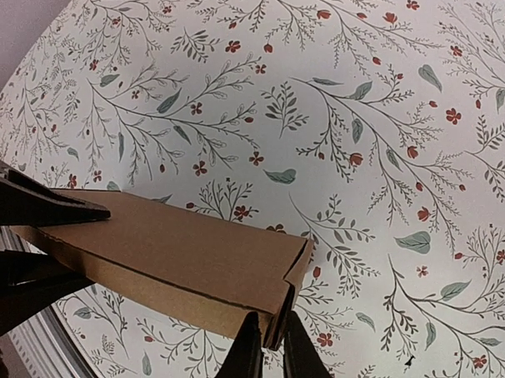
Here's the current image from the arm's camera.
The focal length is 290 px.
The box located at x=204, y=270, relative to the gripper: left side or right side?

Left

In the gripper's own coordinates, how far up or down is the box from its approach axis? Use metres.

0.002 metres up

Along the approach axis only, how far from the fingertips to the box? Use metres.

0.025 metres

